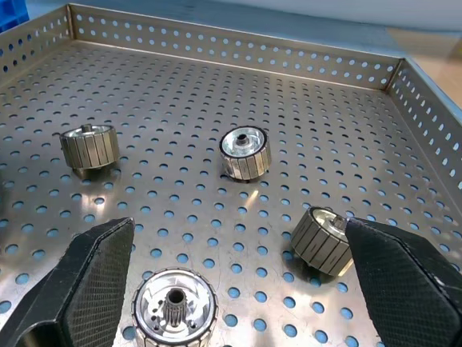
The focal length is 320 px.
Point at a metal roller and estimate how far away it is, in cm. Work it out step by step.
Location: (319, 239)
Opposite edges: (313, 266), (338, 215)
Size in pixels = √((338 - 313)² + (266 - 215)²) = 57 px
Actual size ≈ 3.1 cm
Distance from the camera = focal length · actual size / size in pixels = 320 · 3.1 / 57 = 17.4 cm
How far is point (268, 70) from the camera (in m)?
0.378
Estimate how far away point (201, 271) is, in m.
0.172
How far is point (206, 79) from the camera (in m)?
0.343
